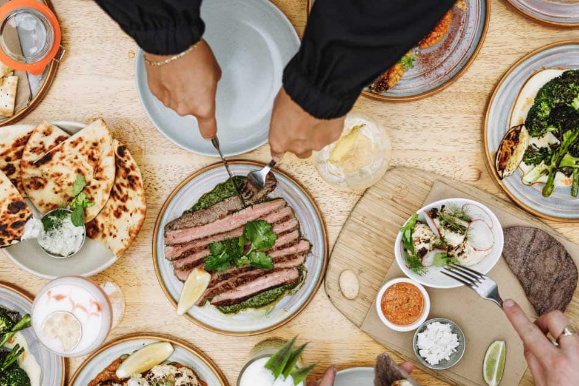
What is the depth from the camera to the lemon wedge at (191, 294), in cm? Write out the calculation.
Edge pixels: (204, 270), (179, 314)
True size across the view ≈ 7.3 cm
Size in the image = √((204 - 179)² + (314 - 270)²) = 51 px
Focal length ≈ 770 px
Depth = focal length × true size / size in the image = 770 × 7.3 / 51 = 110.2 cm
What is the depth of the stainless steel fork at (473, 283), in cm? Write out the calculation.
Edge pixels: (443, 266), (502, 302)
True size across the view ≈ 9.5 cm
Size in the image = √((502 - 443)² + (302 - 266)²) = 69 px
Depth = focal length × true size / size in the image = 770 × 9.5 / 69 = 106.0 cm
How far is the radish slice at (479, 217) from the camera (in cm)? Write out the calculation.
Edge pixels: (463, 203), (492, 226)
True size across the view ≈ 5.1 cm
Size in the image = √((492 - 463)² + (226 - 203)²) = 37 px
Depth = focal length × true size / size in the image = 770 × 5.1 / 37 = 106.1 cm
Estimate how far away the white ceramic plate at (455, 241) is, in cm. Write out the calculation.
Edge pixels: (394, 243), (503, 243)
True size across the view ≈ 15.2 cm
Size in the image = 503 - 394 = 109 px
Depth = focal length × true size / size in the image = 770 × 15.2 / 109 = 107.4 cm
